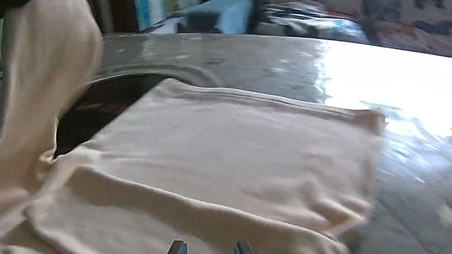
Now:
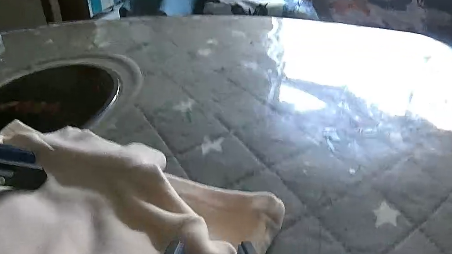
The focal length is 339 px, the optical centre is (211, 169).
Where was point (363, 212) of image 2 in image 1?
[430, 214]
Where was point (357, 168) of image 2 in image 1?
[422, 177]
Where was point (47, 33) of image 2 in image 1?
[116, 42]
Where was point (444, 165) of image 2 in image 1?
out of view
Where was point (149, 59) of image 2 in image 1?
[226, 74]
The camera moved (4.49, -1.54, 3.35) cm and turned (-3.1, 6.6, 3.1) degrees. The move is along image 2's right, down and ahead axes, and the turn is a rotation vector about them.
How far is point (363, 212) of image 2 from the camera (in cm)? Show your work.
Match in image 1: (430, 214)
Lens distortion: too large to triangulate
Depth by eye ≈ 21.6 cm
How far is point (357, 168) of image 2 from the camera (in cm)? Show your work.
Match in image 1: (422, 177)
Lens distortion: too large to triangulate
Depth by eye ≈ 25.0 cm
